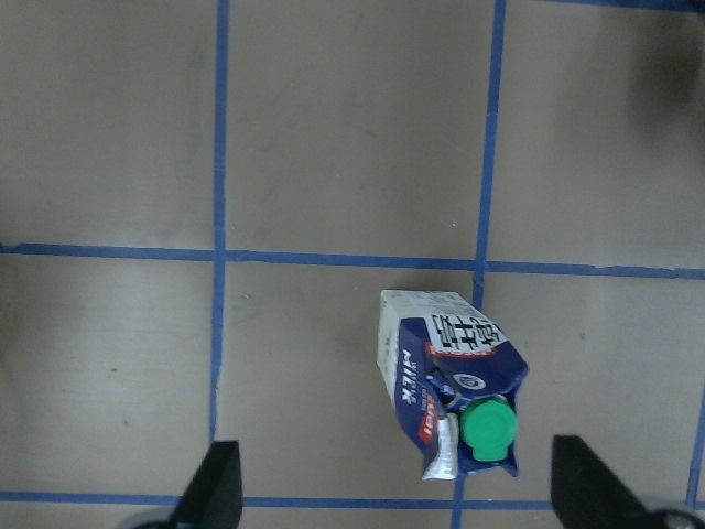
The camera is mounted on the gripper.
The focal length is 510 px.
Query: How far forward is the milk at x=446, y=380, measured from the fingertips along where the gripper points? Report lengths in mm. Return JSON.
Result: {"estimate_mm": 124}
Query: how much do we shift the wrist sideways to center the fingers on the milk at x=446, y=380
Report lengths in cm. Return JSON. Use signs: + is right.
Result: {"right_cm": 3.9}
